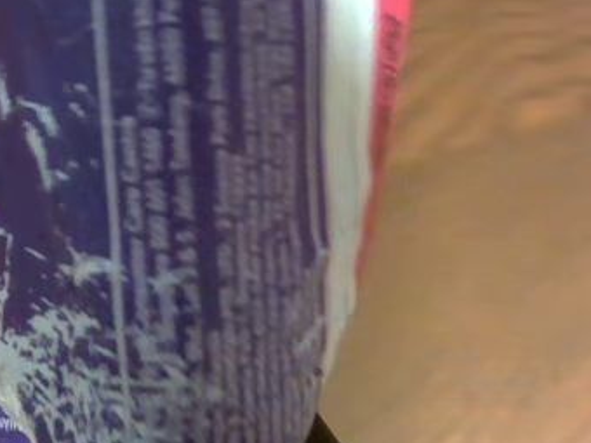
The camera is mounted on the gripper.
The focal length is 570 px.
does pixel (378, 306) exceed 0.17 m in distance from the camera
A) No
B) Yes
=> B
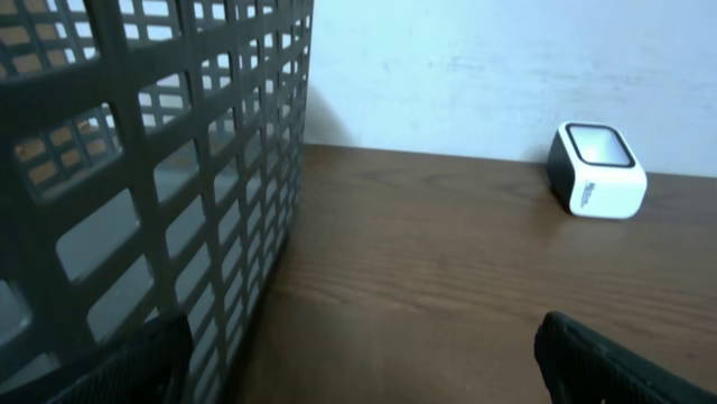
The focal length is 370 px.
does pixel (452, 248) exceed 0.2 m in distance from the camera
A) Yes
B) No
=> A
